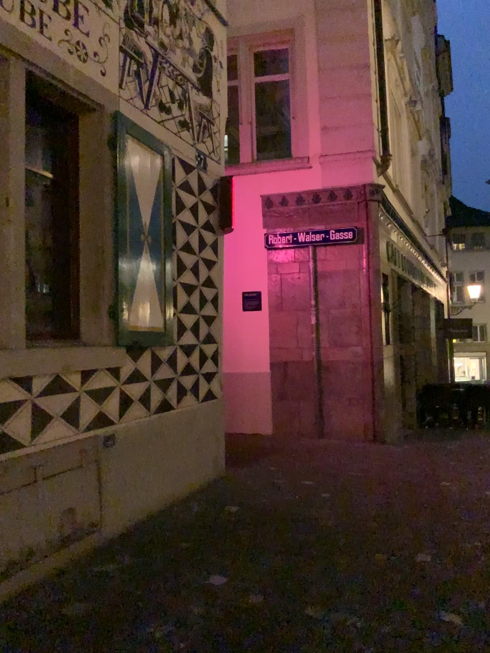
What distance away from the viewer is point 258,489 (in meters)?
4.62

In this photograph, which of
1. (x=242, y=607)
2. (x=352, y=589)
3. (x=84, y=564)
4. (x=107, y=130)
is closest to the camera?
(x=242, y=607)

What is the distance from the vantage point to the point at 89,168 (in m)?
3.66

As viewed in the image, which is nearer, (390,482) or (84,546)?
(84,546)

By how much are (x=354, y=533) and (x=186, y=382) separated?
1.83 m

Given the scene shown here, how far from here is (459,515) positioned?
3.93 metres

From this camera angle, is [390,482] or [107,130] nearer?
[107,130]

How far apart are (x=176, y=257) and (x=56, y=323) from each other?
1.12 metres

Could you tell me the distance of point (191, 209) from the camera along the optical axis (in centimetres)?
470

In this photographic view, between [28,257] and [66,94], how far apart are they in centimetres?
113

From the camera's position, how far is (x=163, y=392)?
4.27 meters

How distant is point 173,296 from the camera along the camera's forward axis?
438 centimetres

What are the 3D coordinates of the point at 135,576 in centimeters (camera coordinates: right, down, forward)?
(-60, 141, 296)

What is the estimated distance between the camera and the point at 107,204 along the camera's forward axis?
3.67 metres

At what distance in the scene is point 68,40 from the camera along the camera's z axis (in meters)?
3.32

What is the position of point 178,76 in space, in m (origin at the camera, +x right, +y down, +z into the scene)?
(-0.56, -2.08, 4.62)

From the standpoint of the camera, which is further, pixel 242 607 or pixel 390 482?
pixel 390 482

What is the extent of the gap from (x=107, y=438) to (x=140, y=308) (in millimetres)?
939

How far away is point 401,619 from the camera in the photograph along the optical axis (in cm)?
254

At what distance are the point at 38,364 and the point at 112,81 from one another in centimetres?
203

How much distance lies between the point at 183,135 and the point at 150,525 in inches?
123

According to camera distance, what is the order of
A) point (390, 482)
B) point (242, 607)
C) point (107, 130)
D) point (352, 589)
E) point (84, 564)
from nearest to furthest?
point (242, 607)
point (352, 589)
point (84, 564)
point (107, 130)
point (390, 482)

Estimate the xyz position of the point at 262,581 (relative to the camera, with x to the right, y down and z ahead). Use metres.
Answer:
(0.10, 1.41, 2.90)
